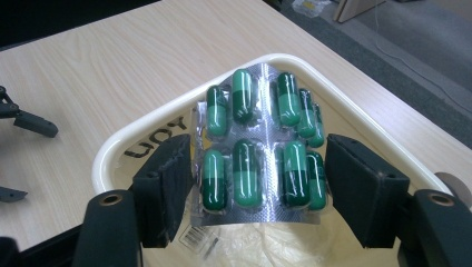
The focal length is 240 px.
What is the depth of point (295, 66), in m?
0.17
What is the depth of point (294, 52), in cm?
41.2
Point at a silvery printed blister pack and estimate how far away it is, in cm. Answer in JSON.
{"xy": [257, 125], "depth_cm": 8.9}
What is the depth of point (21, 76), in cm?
34.4
